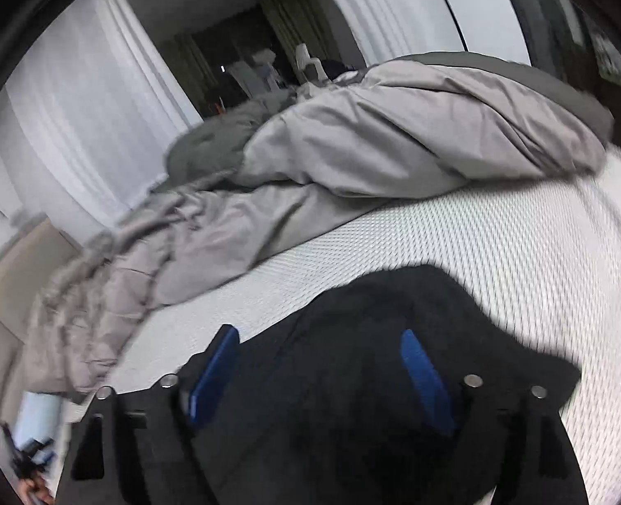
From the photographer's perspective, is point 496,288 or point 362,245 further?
point 362,245

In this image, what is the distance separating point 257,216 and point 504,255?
39.7 centimetres

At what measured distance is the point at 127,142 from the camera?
124.2 centimetres

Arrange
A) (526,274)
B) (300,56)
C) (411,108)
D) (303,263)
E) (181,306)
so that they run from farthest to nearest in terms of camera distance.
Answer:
(300,56), (181,306), (303,263), (411,108), (526,274)

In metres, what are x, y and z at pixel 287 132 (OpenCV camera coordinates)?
(-0.041, -0.208, 0.400)

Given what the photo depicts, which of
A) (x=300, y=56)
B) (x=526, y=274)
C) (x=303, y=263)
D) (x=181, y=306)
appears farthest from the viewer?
(x=300, y=56)

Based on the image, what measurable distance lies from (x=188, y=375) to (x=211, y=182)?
0.526 metres

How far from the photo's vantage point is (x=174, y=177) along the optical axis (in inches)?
24.40

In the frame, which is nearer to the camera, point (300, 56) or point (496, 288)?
point (496, 288)

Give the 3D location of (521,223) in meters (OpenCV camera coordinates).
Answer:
(0.265, -0.040, 0.235)

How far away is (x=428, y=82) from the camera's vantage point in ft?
0.937

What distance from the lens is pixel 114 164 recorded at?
128.0cm

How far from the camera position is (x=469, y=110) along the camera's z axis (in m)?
0.255

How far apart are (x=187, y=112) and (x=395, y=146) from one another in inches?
59.37

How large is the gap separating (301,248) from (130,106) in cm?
161.9

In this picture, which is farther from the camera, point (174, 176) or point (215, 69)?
point (215, 69)

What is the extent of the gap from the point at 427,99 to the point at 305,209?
0.896 ft

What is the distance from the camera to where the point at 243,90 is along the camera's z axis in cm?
288.7

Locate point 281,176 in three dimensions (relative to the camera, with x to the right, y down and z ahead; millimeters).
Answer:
(-54, -142, 454)

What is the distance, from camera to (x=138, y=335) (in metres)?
0.546

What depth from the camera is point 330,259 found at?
37.8 centimetres

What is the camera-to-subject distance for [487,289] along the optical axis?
21.1 centimetres

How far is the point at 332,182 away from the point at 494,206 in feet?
0.832
